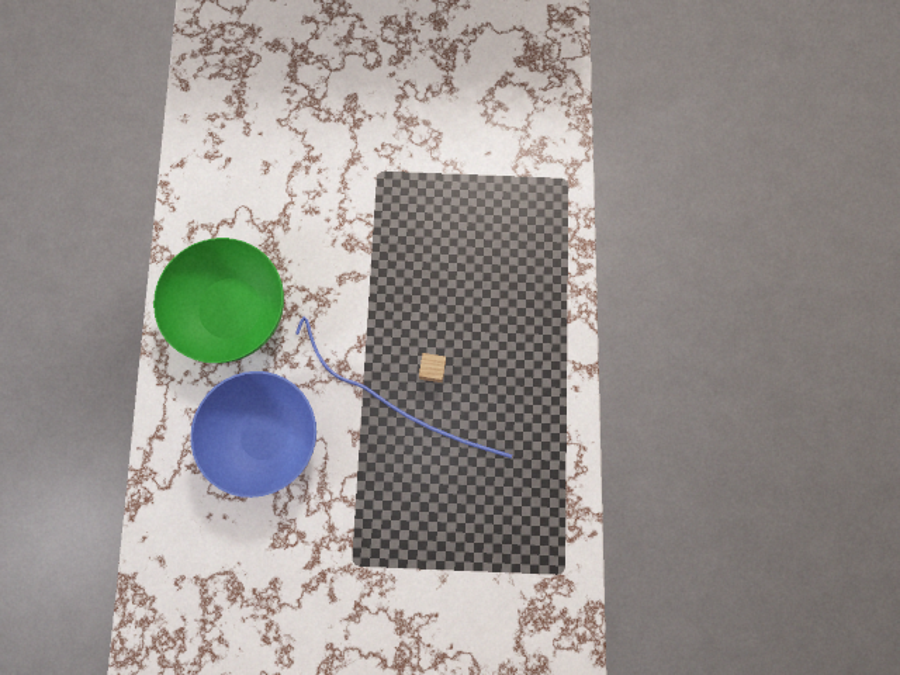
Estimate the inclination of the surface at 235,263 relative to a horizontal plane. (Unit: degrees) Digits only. 36
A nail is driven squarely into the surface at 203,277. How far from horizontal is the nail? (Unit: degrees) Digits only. 58
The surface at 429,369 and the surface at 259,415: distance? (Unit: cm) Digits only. 24
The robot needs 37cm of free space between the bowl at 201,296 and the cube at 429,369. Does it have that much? no
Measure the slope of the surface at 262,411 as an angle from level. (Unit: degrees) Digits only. 7
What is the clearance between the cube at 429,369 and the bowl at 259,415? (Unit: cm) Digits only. 15
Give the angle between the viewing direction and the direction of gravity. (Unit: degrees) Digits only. 11
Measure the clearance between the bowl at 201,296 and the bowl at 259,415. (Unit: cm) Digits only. 2
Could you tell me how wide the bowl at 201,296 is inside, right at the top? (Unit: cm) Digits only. 17
